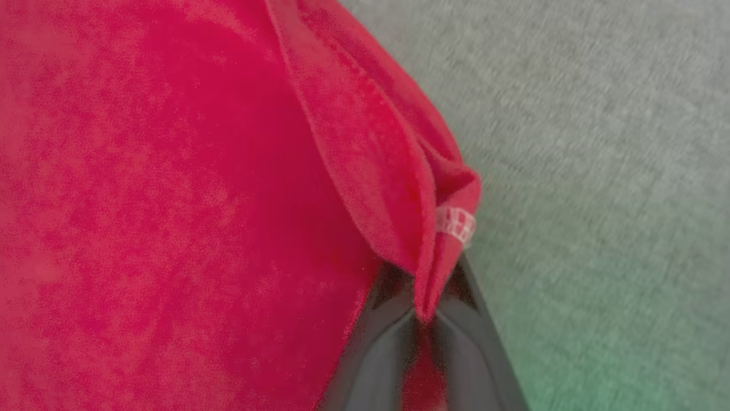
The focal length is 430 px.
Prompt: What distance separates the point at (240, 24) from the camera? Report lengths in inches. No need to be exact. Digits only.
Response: 4

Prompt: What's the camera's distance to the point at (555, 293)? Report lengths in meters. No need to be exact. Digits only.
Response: 0.11

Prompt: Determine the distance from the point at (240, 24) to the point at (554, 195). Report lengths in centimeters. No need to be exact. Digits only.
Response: 9

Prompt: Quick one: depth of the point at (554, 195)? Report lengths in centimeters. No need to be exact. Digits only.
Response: 11

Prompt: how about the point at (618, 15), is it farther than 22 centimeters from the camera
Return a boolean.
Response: false

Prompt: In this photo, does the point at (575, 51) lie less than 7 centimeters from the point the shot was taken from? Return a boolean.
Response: false

